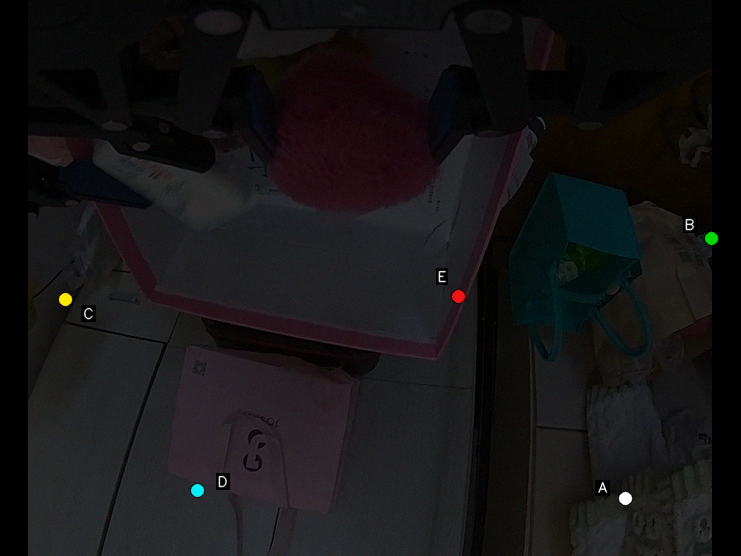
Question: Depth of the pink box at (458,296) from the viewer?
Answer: 24.5 centimetres

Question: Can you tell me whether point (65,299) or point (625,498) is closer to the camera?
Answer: point (625,498)

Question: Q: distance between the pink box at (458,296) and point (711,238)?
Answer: 102.8 centimetres

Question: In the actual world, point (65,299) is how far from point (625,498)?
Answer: 140.2 centimetres

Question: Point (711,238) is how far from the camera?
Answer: 89.5 centimetres

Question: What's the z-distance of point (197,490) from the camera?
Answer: 80.3 centimetres

